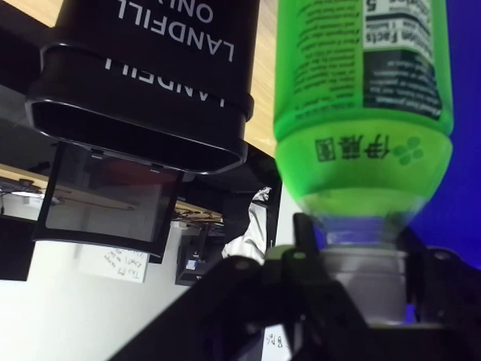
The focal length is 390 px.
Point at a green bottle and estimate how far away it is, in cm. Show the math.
Position in the image: (363, 119)
Opposite edges: (274, 122), (453, 122)
Size in pixels = 453 - 274 = 179 px
Real size ≈ 6.7 cm
Distance from the camera = focal length × real size / size in pixels = 390 × 6.7 / 179 = 14.6 cm
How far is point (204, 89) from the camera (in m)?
0.343
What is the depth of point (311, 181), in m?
0.146
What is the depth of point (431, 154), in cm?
13.9
